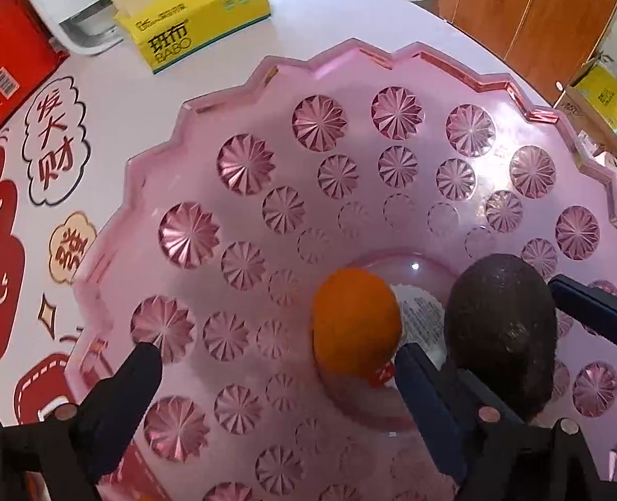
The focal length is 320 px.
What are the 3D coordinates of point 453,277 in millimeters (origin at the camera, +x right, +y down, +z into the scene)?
(82, 15, 166)

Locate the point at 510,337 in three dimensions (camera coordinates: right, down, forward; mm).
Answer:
(81, 33, 104)

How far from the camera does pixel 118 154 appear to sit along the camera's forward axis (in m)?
0.207

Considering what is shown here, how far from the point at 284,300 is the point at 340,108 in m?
0.102

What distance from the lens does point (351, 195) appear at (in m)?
0.167

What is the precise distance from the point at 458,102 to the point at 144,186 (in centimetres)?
16.4

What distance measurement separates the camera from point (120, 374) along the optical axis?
0.258 ft

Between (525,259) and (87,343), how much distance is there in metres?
0.215

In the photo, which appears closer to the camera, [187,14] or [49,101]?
[187,14]

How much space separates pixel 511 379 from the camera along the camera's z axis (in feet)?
0.335

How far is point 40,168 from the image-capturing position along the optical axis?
21.0 centimetres

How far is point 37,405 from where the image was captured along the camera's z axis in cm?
14.1

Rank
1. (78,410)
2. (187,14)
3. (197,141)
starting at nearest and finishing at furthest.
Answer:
(78,410) < (197,141) < (187,14)

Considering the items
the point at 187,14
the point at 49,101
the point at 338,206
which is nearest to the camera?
the point at 338,206

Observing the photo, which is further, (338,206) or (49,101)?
(49,101)

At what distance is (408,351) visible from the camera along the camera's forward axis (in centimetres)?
10.6

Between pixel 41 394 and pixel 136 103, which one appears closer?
pixel 41 394

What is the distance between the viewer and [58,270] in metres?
0.176

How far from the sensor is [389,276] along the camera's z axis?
16.7 centimetres

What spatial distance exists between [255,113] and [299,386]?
133 mm

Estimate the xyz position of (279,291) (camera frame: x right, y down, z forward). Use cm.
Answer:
(-1.4, 2.0, 15.7)

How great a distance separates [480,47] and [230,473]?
0.399 meters
